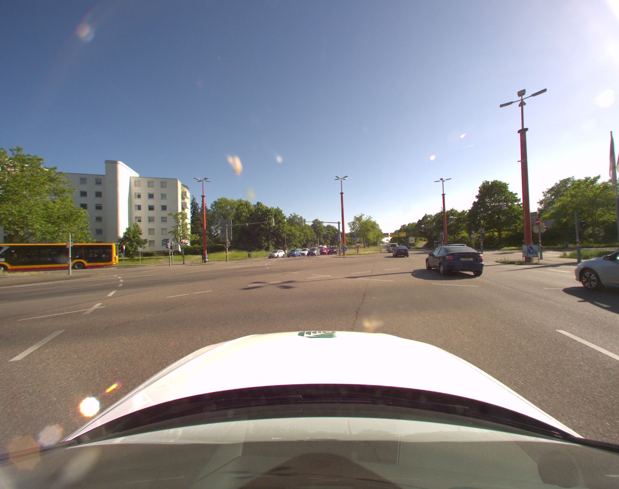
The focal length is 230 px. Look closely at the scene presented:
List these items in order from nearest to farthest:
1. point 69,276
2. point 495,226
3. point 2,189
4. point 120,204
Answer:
1. point 69,276
2. point 2,189
3. point 495,226
4. point 120,204

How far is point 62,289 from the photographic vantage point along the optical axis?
33.7 feet

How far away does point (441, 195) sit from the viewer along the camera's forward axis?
4033cm

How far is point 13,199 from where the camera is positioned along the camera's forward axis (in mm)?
28876

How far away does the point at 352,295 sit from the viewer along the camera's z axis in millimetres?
6927

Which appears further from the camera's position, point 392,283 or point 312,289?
point 392,283

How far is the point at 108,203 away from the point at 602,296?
66690 millimetres

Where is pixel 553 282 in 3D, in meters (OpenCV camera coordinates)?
(8.62, 1.39, 8.33)

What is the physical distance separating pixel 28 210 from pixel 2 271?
45.9 feet

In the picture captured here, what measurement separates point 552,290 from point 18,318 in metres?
14.2

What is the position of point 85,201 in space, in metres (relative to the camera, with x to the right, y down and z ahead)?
(-50.06, -8.89, 50.68)

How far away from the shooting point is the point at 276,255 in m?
42.3

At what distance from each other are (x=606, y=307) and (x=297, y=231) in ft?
225

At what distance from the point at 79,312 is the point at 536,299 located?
38.4 ft

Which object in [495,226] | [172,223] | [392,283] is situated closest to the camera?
[392,283]

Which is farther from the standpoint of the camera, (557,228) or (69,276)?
(557,228)

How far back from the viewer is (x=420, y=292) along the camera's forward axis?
23.6 feet

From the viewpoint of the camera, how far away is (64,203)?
3513 centimetres

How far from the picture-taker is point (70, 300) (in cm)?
762

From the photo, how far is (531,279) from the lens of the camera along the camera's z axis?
9.14 meters

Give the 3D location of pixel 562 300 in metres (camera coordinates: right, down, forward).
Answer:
(6.26, 1.42, 5.84)

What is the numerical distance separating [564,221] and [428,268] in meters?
46.7

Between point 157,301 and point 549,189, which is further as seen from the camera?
point 549,189
